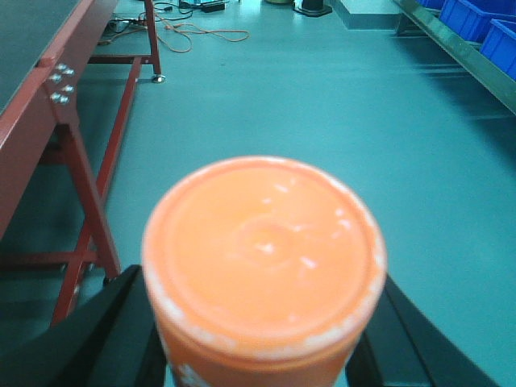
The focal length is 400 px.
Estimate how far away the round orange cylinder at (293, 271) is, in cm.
8.6
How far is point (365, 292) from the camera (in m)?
0.080
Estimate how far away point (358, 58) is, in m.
2.542
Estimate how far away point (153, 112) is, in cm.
199.1
